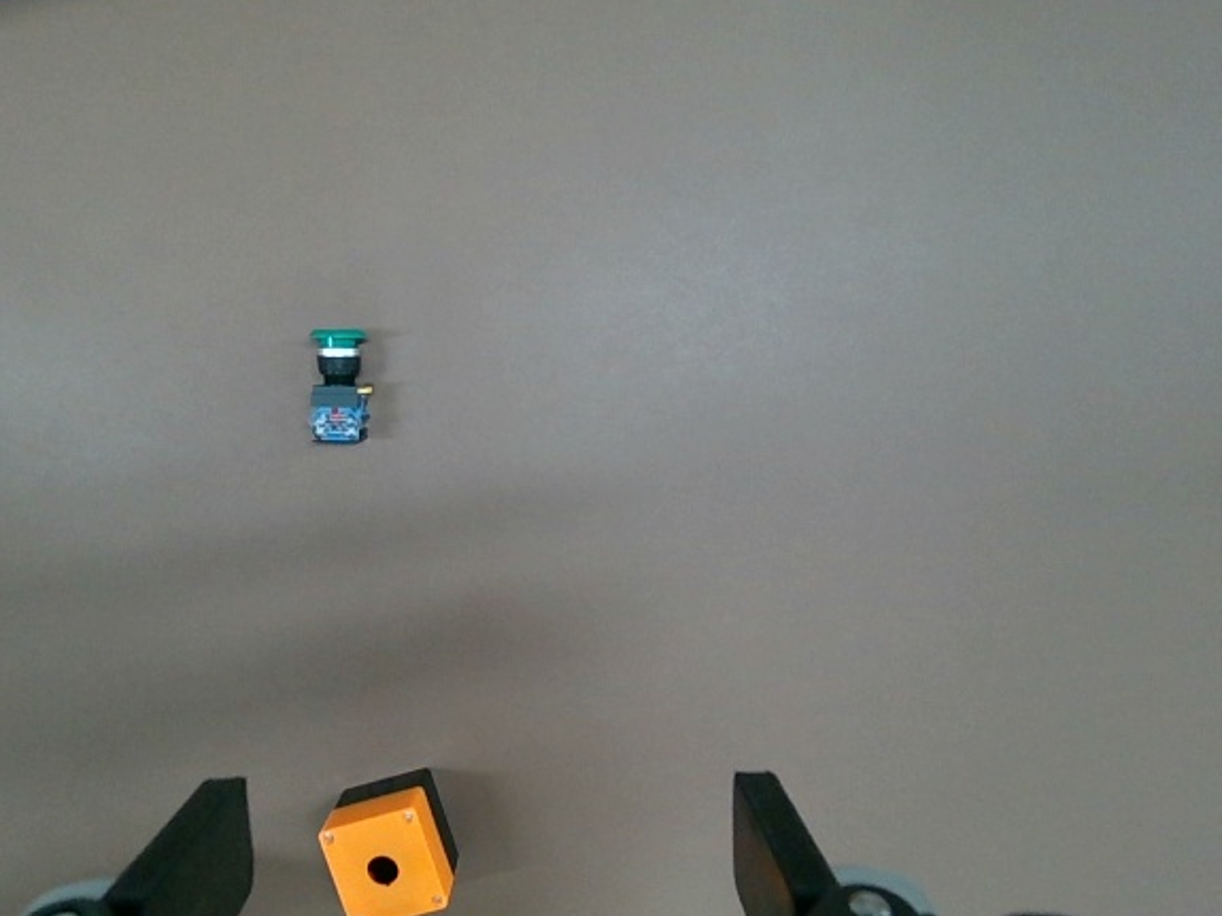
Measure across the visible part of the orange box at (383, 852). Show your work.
Actual size ≈ 8.8 cm
Opposite edges: (328, 868), (448, 835)
Apparent size = √((448 − 328)² + (868 − 835)²) = 124 px
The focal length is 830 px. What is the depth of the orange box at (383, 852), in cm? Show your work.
Depth = focal length × actual size / apparent size = 830 × 8.8 / 124 = 58.9 cm
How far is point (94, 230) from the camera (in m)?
0.587
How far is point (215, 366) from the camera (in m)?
0.597
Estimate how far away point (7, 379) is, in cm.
60.3
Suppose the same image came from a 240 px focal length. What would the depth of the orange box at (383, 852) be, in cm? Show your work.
Depth = focal length × actual size / apparent size = 240 × 8.8 / 124 = 17.0 cm
